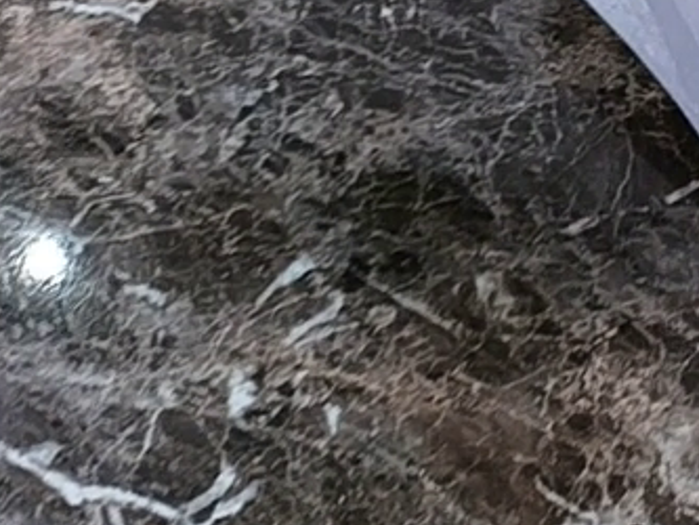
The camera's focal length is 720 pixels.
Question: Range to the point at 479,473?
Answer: 0.224 meters

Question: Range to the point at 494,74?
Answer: 0.243 meters

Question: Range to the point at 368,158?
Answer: 0.241 meters

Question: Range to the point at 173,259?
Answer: 0.240 meters

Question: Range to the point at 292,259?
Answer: 0.237 meters

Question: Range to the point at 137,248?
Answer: 0.241 meters

